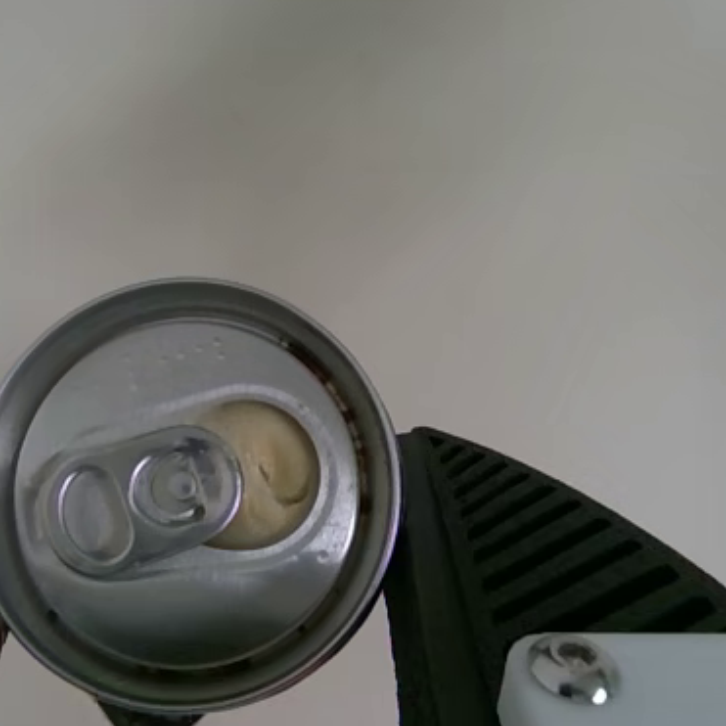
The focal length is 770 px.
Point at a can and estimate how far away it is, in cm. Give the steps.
Location: (186, 476)
Opposite edges: (31, 651), (339, 343)
Span in pixels = √((339 − 31)² + (651 − 343)²) = 436 px
Real span ≈ 5.8 cm
Distance = focal length × real span / span in pixels = 770 × 5.8 / 436 = 10.2 cm
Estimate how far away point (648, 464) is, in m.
0.292
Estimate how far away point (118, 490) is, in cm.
9.8
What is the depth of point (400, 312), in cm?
30.1
